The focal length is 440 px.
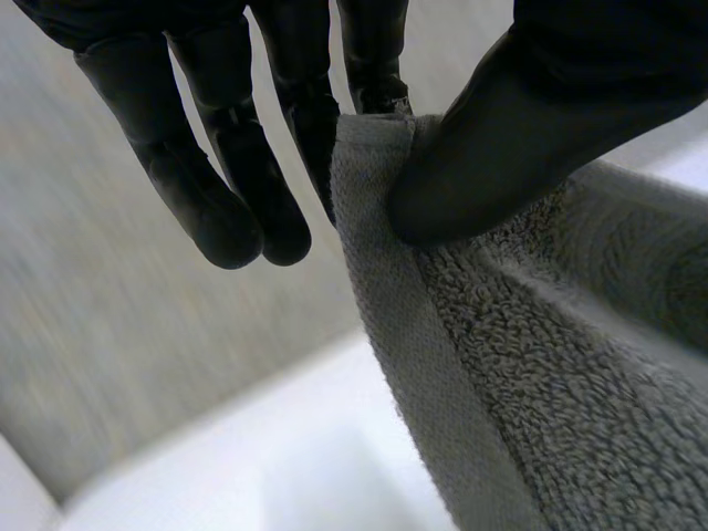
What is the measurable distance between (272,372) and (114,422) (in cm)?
20.3

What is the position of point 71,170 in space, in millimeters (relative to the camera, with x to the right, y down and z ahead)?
(-322, -112, 488)

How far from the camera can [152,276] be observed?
530mm

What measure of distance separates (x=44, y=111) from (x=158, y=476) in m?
0.43

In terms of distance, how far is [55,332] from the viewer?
0.51m

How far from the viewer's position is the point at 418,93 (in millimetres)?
599

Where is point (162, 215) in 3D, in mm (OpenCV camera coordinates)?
(-233, -65, 522)

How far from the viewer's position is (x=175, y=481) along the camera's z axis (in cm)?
46.8

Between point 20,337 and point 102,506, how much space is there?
8.41 inches

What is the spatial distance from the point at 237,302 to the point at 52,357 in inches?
8.70

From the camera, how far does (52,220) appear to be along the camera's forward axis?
49.0cm

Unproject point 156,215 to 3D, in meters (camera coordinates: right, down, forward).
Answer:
(-0.239, -0.065, 0.521)

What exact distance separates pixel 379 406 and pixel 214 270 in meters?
0.27

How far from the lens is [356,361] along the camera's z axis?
0.55 meters

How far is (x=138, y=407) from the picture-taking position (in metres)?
0.55

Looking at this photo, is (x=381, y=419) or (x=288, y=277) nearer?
(x=381, y=419)

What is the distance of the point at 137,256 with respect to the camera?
522mm

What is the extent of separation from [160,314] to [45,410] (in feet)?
0.56

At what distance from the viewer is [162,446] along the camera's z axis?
55.5cm
